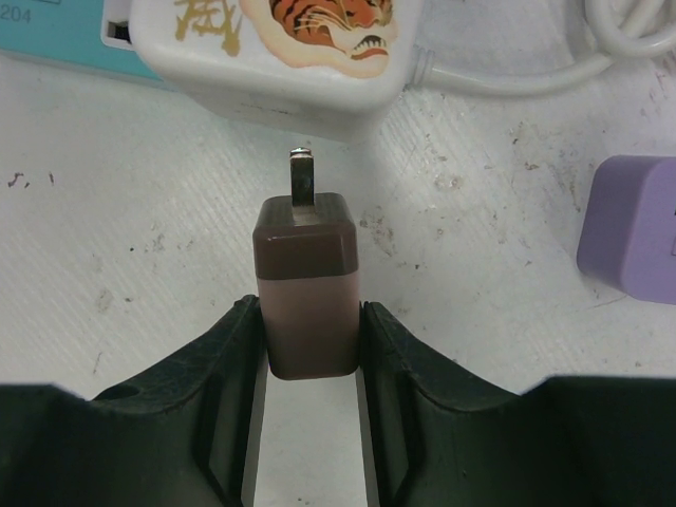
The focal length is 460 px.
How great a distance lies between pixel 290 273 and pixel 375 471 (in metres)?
0.05

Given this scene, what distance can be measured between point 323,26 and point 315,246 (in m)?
0.05

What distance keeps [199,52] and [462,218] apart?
0.414 ft

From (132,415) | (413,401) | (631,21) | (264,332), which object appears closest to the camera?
(132,415)

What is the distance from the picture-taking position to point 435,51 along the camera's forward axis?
172mm

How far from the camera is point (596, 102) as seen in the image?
0.572 ft

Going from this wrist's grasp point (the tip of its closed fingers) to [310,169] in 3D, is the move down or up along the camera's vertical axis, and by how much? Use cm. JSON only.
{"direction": "up", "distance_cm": 4.1}

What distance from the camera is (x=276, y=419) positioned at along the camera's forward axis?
205 millimetres

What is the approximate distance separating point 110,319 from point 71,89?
9.7cm

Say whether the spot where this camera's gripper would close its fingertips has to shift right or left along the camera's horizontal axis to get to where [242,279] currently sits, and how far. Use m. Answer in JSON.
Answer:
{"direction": "left", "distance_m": 0.032}

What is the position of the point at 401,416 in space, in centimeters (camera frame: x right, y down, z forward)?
(1.1, 2.8, 7.9)

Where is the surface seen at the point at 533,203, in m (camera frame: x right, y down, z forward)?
(0.077, -0.020, 0.182)

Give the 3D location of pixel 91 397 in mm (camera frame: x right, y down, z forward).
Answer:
(-113, 66, 205)

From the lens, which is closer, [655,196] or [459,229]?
[655,196]

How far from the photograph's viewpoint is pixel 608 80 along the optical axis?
173 mm

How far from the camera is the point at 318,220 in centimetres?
11.6

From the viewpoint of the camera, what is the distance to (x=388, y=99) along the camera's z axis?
0.297ft

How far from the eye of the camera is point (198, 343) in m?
0.10

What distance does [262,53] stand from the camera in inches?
3.41

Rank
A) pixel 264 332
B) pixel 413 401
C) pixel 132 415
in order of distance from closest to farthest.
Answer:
pixel 132 415, pixel 413 401, pixel 264 332

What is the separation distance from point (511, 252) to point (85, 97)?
7.19 inches

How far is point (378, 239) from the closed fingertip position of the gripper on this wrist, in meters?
0.05

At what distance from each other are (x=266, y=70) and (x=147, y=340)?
15.1cm

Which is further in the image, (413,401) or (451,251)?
(451,251)

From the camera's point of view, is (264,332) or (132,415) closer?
(132,415)

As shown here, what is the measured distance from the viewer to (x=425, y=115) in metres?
0.18

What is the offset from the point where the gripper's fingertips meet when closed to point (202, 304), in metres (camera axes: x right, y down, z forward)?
(-0.050, 0.004, 0.046)
